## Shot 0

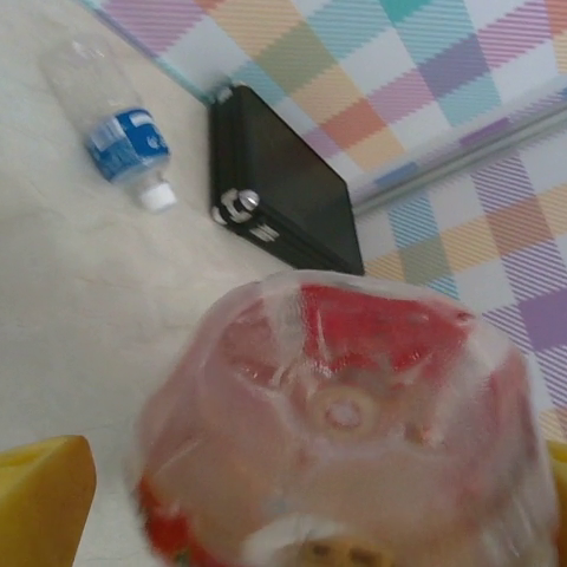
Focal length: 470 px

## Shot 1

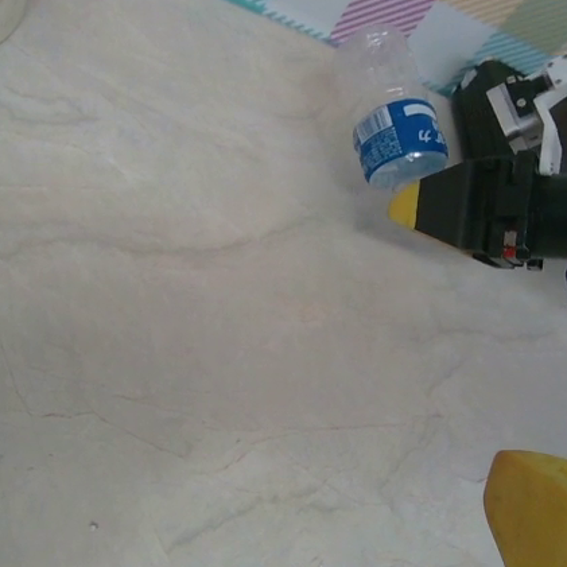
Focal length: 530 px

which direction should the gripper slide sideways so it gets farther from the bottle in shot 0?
right

